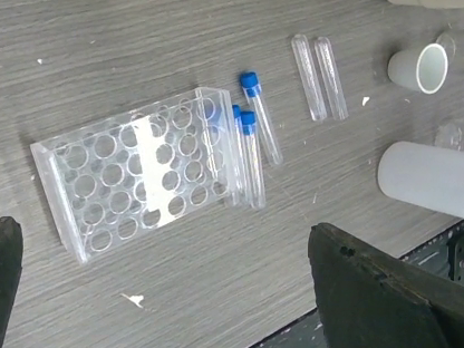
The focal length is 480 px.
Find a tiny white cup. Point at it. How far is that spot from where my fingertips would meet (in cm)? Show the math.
Where the fingertips would meet: pixel (163, 226), depth ≈ 14.9 cm
Tiny white cup: pixel (419, 64), depth ≈ 42.8 cm
Forward = object depth - fingertip depth = 42.8 - 14.9 = 27.9 cm
Right of the fingertips ≈ 22.5 cm
Down from the fingertips ≈ -11.1 cm
Straight-line distance = √(forward² + right² + down²) = √(27.9² + 22.5² + (-11.1)²) = 37.5 cm
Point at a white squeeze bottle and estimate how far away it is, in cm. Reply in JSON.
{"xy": [462, 184], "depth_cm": 41.3}
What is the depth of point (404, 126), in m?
0.494
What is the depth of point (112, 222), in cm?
33.3
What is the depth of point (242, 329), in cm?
43.2
